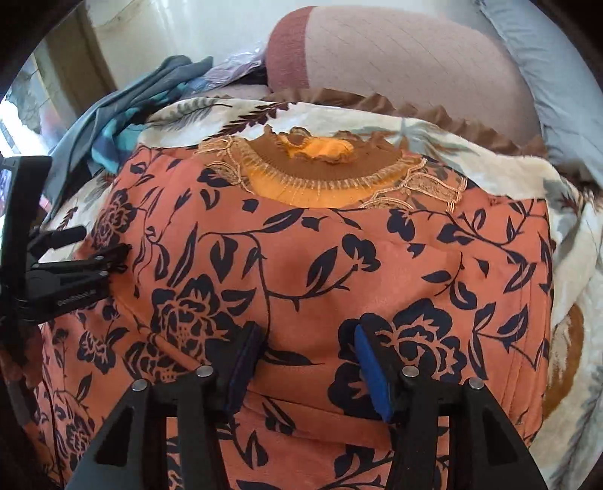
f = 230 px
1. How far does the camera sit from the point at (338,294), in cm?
12.1
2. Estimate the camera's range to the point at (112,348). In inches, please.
5.1
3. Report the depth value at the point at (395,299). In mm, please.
118
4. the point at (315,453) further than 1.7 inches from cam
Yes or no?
yes
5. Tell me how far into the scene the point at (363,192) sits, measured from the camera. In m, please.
0.178
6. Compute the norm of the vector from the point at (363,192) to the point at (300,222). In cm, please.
6.8
